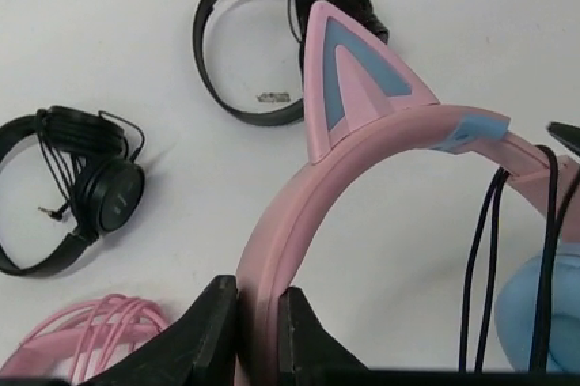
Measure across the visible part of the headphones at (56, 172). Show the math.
True size ≈ 14.2 cm
Edge pixels: (56, 106), (56, 272)
Size in pixels = 272 − 106 = 166 px
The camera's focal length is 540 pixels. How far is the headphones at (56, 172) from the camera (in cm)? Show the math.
Depth = focal length × true size / size in pixels = 540 × 14.2 / 166 = 46.2 cm
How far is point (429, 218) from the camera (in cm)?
45.2
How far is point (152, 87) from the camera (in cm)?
52.3
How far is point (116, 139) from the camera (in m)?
0.472
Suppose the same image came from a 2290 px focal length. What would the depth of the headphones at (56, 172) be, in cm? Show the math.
Depth = focal length × true size / size in pixels = 2290 × 14.2 / 166 = 195.9 cm
